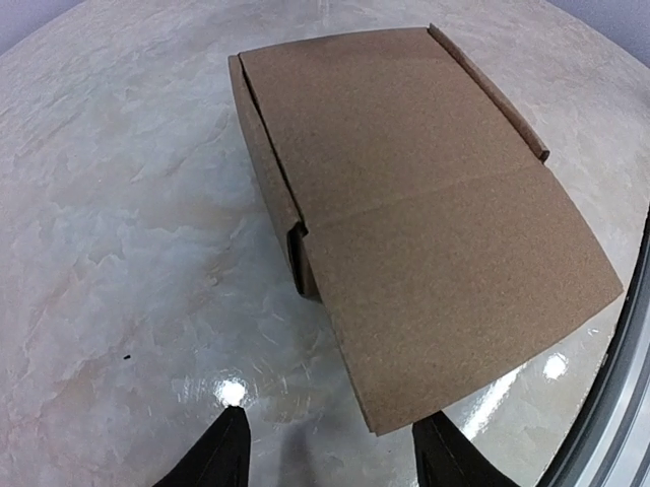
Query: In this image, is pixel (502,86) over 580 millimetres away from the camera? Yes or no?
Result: No.
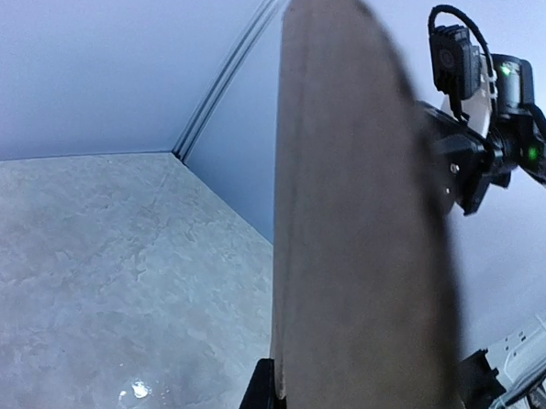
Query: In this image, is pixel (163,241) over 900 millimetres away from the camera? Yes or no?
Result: No.
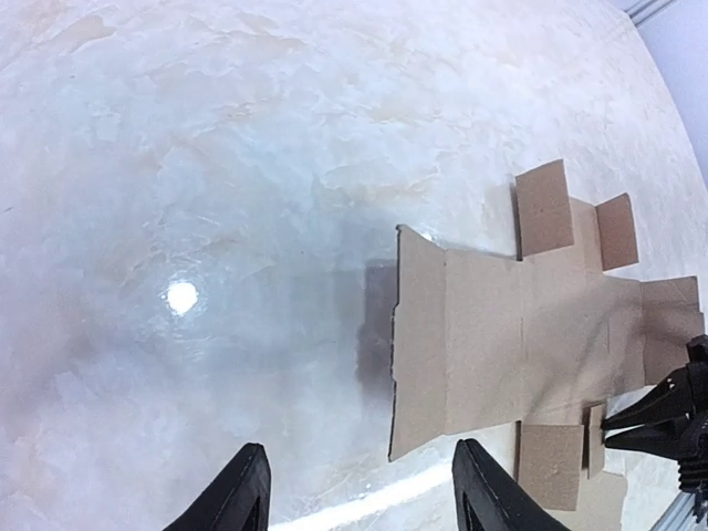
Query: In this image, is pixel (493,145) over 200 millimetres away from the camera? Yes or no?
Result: Yes.
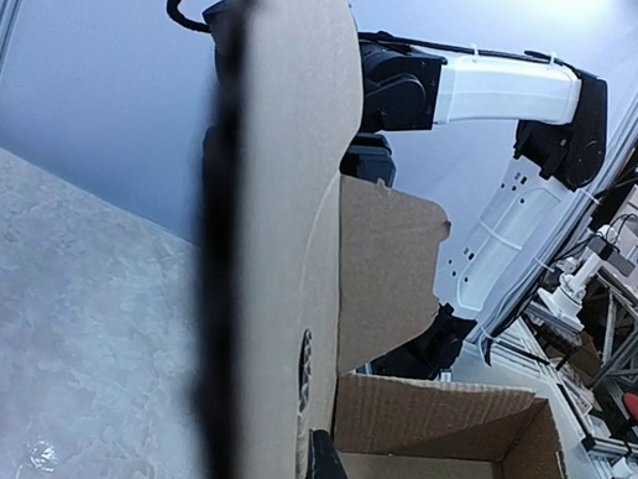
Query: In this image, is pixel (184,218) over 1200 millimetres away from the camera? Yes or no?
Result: No.
